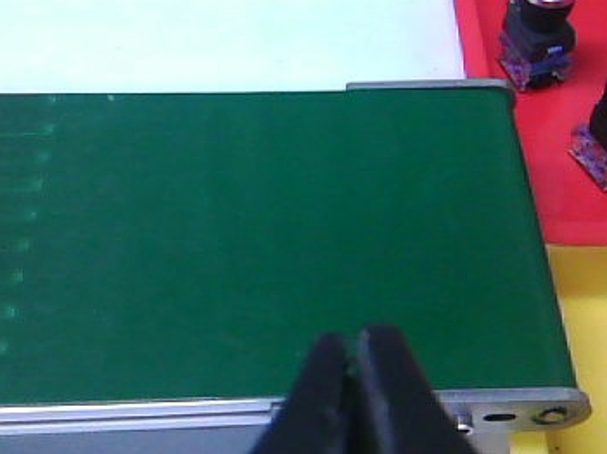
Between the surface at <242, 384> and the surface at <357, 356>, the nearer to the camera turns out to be the surface at <357, 356>.
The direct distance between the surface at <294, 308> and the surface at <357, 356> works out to 22.1 centimetres.
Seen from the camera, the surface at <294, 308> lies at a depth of 32.4 centimetres.
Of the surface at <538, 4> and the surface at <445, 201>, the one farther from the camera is the surface at <538, 4>.
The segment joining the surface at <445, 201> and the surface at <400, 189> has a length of 1.9 centimetres.
